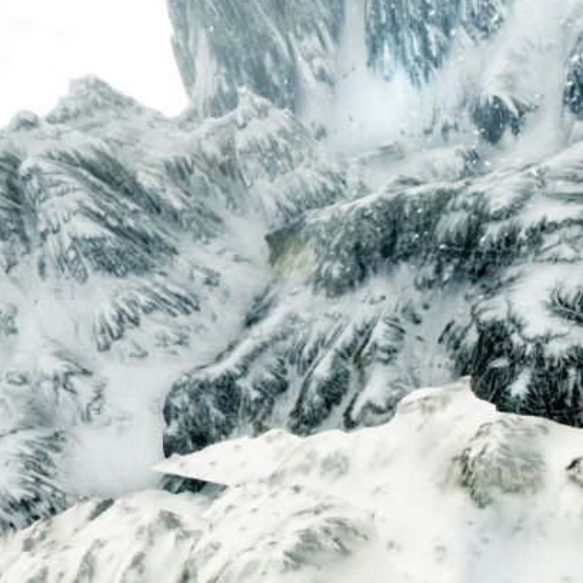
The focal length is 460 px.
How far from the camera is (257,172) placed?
803 inches

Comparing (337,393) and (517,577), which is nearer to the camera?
(517,577)

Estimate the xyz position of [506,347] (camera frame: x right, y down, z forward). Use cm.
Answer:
(377, 99, 750)

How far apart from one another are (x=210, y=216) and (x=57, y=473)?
10.9 metres

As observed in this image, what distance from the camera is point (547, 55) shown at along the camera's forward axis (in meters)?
19.9

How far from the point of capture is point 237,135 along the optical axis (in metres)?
21.1

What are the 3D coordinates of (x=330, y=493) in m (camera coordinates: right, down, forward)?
(0.74, 3.68, 8.01)

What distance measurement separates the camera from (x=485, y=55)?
72.7ft

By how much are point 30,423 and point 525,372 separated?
13.2 m

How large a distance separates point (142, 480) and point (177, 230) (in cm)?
946

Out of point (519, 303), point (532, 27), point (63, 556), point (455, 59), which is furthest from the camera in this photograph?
point (455, 59)

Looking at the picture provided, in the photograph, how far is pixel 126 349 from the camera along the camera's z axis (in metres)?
15.2

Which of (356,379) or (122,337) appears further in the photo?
(122,337)

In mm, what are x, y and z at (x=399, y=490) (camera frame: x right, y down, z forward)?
(1800, 3308, 7170)

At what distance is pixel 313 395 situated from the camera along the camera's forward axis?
10.5 meters

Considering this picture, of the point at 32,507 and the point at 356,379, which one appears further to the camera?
the point at 32,507

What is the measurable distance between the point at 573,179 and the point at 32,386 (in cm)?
1591

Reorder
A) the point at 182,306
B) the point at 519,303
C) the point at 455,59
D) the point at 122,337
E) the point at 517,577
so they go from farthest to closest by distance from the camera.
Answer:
1. the point at 455,59
2. the point at 182,306
3. the point at 122,337
4. the point at 519,303
5. the point at 517,577

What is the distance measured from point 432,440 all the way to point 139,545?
19.5 ft

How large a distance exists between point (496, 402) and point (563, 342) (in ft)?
4.95

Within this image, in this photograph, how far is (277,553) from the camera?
6665 millimetres

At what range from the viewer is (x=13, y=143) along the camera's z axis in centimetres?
1888

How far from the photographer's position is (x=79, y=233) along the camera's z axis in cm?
1638
